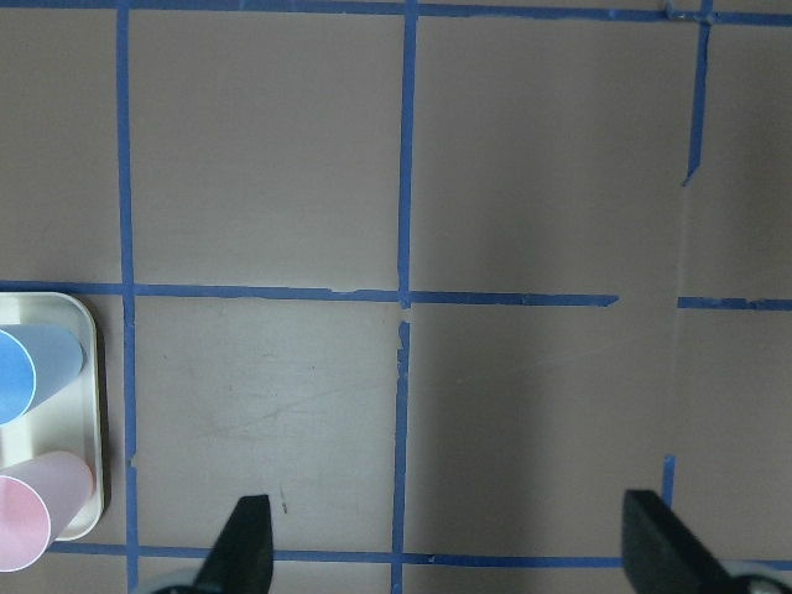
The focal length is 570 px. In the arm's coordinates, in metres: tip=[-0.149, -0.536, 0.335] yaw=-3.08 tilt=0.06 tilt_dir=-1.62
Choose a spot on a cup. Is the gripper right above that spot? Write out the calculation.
Cup: pixel (45, 489)
Where the gripper would land: (414, 343)
Gap right in the picture ≈ -0.287 m
Gap up in the picture ≈ -0.095 m
Picture right, in the arm's axes = (cos(yaw), sin(yaw)) = (cos(-3.08), sin(-3.08)) = (-0.998, -0.062)
Picture up, in the arm's axes = (-sin(yaw), cos(yaw)) = (0.062, -0.998)
Move = gap right × picture right + gap up × picture up = -0.287 × (-0.998, -0.062) + (-0.095) × (0.062, -0.998) = (0.281, 0.113) m
New position = tip + move = (-0.149, -0.536) + (0.281, 0.113) = (0.132, -0.423) m
Length of the move = √(0.281² + 0.113²) = 0.303 m
Lined up (within 0.02 m)? 0.303 ≥ 0.02, so no
